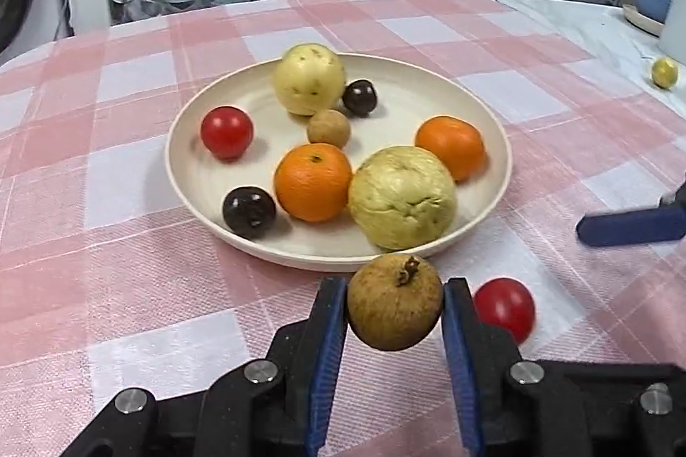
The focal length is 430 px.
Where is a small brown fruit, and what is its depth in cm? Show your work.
Location: (396, 312)
Endpoints: (346, 302), (442, 302)
Span in pixels = 442 - 346 = 96 px
Physical span: about 2.5 cm
Distance = focal length * physical span / span in pixels = 430 * 2.5 / 96 = 11.2 cm
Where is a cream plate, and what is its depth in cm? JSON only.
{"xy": [194, 172], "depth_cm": 22.4}
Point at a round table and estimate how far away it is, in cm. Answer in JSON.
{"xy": [54, 228], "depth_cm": 18.7}
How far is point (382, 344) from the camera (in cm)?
10.9
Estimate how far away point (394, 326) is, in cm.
10.6
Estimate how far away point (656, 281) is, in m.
0.209
